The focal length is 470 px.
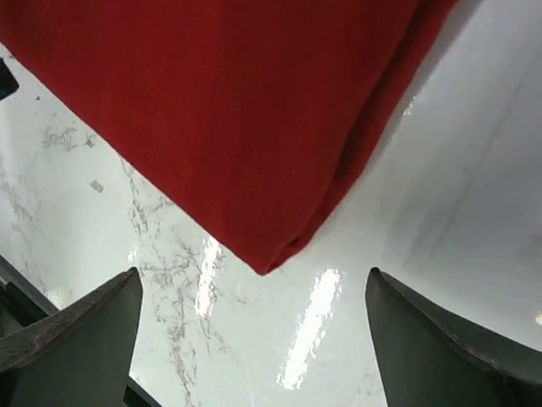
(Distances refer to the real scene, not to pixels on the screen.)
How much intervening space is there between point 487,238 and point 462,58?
0.168 feet

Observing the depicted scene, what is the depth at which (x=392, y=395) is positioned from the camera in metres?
0.123

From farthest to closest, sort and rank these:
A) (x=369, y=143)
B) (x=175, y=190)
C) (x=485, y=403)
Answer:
(x=175, y=190), (x=369, y=143), (x=485, y=403)

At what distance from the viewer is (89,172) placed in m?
0.252

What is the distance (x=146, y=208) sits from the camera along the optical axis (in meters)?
0.233

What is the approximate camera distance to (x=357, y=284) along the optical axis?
0.172m

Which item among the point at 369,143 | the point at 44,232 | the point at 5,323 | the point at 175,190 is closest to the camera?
the point at 369,143

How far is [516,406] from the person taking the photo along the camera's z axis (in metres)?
0.064

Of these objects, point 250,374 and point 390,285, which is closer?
point 390,285

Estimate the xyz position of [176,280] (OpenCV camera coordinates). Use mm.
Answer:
(-49, 40, 241)

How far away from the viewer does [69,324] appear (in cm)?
9.9

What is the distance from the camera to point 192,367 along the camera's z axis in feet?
0.863

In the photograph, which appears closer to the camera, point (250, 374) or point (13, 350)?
point (13, 350)

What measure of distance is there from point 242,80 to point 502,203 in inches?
3.36

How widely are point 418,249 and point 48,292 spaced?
29.6 centimetres

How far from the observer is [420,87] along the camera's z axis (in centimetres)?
13.4

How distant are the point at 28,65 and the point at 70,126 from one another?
3.9 cm

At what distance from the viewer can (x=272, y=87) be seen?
0.146 meters

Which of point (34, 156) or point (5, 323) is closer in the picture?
point (34, 156)

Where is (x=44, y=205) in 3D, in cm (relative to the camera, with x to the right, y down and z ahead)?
(-14.7, 0.2, 29.9)

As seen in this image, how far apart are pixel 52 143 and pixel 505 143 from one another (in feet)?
0.763

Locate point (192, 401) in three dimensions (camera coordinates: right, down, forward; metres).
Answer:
(-0.047, 0.119, 0.277)
